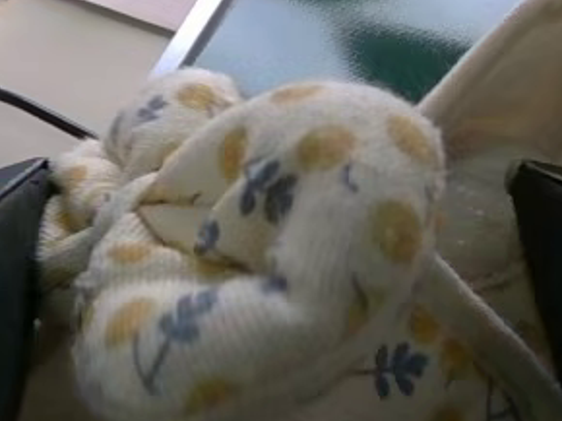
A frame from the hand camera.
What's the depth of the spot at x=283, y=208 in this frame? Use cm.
around 7.5 cm
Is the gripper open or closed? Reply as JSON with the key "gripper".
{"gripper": "open"}
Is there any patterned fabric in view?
Yes, there is.
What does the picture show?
A bunched-up cream cloth with yellow spots and blue-grey leafy sprigs sits between two dark gripper fingers, with a pale surface and a glassy panel behind it.
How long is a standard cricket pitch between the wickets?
A standard cricket pitch is 22 yards, or about 20 metres, between the wickets.
